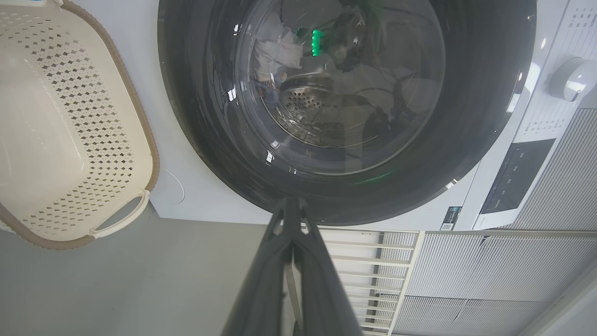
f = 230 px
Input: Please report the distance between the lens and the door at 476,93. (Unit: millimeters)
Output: 271 millimeters.
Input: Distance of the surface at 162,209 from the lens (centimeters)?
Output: 52.0 centimeters.
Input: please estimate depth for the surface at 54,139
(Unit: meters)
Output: 0.357 meters.
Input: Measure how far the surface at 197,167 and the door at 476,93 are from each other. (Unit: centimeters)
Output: 45.3 centimeters.
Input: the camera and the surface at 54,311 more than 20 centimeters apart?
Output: Yes.
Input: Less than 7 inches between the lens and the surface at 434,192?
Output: No.
